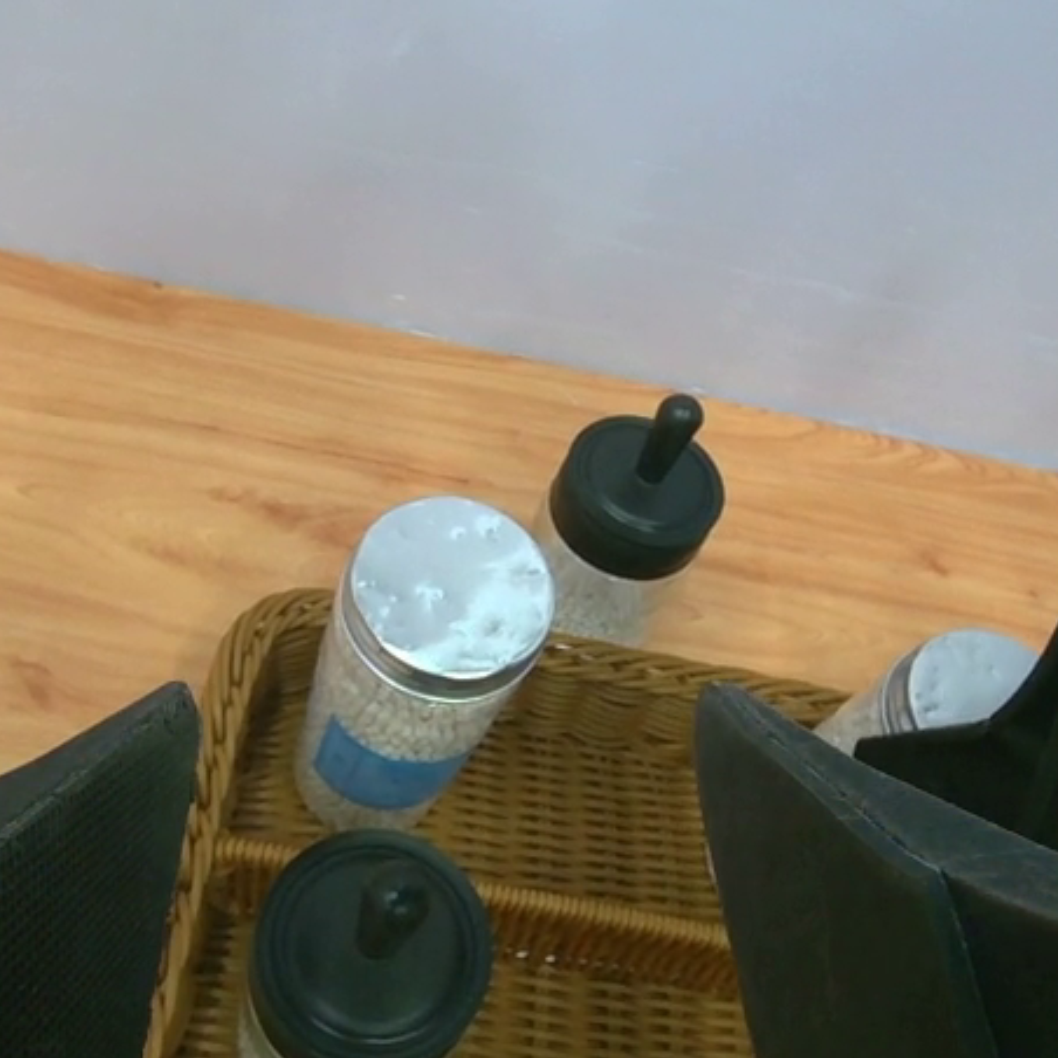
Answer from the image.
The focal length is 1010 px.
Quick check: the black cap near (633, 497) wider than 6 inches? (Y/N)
N
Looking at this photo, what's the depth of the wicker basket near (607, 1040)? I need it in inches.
About 14.2 inches from the camera.
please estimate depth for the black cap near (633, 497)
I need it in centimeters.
36.9 centimeters.
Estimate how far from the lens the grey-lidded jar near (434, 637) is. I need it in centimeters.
Its depth is about 26.1 centimeters.
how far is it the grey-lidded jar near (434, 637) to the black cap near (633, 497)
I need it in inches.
Approximately 5.4 inches.
